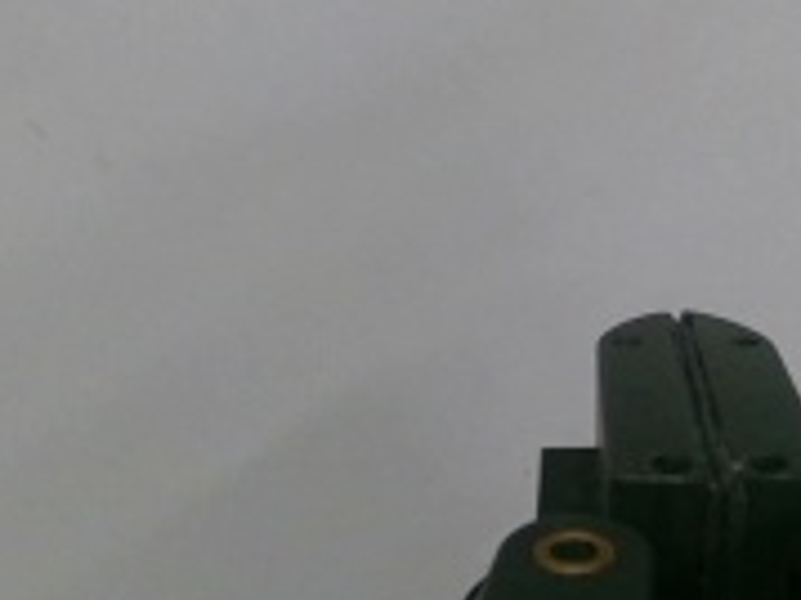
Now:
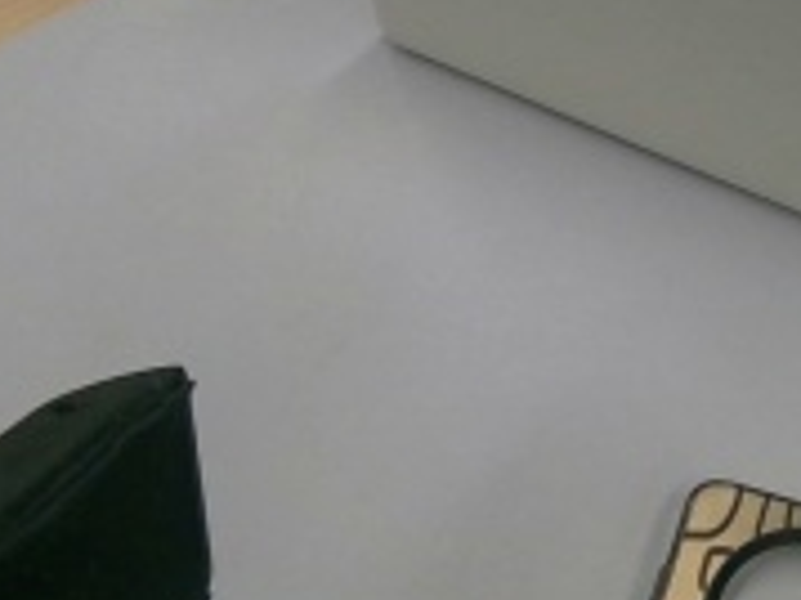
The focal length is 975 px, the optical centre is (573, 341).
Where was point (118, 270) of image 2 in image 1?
[530, 102]
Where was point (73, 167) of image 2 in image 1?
out of view
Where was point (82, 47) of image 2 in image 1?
out of view
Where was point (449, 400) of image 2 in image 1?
out of view
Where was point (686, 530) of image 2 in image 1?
out of view
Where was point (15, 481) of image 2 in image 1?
on the gripper
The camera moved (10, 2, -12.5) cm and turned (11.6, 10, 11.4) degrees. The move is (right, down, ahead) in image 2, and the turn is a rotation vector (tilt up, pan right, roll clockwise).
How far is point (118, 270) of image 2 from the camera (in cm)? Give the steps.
In image 1: (530, 102)
Lens distortion: small
Corrected for the turn = (530, 102) rotated by (-11.6, -10, -11.4) degrees = (333, 330)
Disparity in x = 333 - 118 = 215 px
Pixels from centre = 333 - 573 = -240 px
Depth = (focal length * move right - pixels from centre * move ahead) / disparity = (975 * 10 - (-240) * (-12.5)) / 215 = (9750 - 3000) / 215 = 6750 / 215 = 31.4 cm
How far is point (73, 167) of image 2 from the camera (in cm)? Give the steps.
In image 1: out of view, so can't triangulate
Depth by eye: about 34.2 cm
